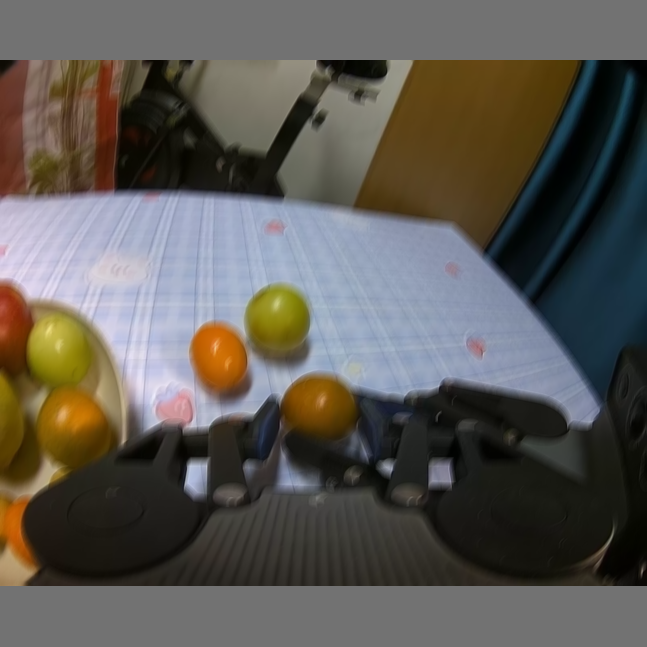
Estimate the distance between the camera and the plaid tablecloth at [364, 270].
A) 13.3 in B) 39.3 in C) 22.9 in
A
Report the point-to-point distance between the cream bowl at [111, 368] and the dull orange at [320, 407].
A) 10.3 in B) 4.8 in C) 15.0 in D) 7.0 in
B
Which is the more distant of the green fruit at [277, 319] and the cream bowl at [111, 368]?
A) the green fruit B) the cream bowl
A
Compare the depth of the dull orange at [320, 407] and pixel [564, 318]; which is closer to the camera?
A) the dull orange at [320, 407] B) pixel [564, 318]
A
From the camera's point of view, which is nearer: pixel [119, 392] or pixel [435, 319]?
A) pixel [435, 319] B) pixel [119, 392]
B
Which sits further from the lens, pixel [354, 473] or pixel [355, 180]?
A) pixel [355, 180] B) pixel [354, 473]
A
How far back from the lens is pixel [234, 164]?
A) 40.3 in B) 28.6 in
B
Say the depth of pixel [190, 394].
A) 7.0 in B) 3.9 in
A
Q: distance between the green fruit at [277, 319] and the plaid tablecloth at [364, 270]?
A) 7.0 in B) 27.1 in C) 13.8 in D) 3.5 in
A
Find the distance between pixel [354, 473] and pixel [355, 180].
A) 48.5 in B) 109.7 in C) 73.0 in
A
